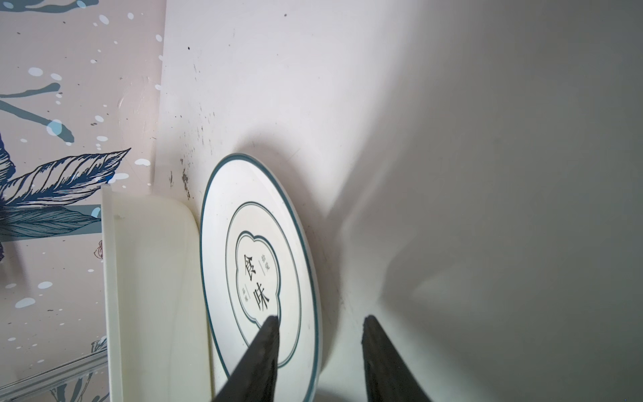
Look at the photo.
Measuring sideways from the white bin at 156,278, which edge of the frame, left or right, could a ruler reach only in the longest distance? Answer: right
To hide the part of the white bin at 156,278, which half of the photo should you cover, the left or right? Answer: left
